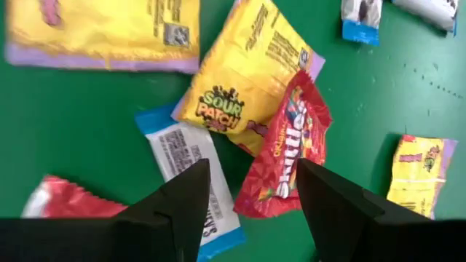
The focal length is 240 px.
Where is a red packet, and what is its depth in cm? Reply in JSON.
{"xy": [290, 148], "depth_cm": 12.7}
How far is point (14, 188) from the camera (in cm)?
10.5
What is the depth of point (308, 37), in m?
0.151
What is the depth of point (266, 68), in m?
0.129
